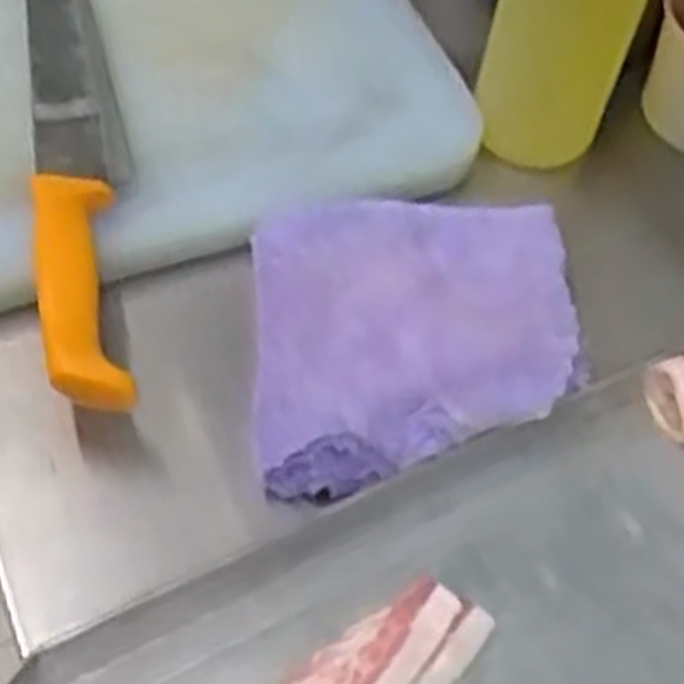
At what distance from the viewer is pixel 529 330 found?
2.141 ft

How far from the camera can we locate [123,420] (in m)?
0.617

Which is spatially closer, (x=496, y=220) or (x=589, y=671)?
(x=589, y=671)

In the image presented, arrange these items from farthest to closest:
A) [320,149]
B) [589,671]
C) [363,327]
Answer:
1. [320,149]
2. [363,327]
3. [589,671]

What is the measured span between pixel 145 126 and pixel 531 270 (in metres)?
0.217

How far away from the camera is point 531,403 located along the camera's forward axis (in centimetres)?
62.4

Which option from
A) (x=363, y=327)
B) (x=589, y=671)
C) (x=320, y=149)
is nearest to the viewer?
(x=589, y=671)

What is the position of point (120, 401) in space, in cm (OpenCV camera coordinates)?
(-10.1, 2.7, 59.2)

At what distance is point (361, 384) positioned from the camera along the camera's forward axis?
62.9 cm

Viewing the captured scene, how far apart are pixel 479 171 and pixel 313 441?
234 millimetres

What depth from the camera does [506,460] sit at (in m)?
0.626

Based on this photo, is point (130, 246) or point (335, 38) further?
point (335, 38)

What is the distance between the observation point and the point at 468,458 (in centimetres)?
61.9

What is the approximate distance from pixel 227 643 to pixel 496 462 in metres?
0.154

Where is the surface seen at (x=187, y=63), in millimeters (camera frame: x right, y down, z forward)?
(-87, -156, 735)

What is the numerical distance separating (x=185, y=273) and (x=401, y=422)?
0.150 metres

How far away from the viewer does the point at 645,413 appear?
0.667m

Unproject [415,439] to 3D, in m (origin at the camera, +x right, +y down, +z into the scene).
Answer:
(0.034, 0.046, 0.617)

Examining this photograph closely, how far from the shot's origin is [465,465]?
61.9 cm

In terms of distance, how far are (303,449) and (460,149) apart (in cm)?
22.7

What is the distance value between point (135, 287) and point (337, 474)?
0.151 metres

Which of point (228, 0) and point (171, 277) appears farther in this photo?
point (228, 0)

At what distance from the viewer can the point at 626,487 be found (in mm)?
638
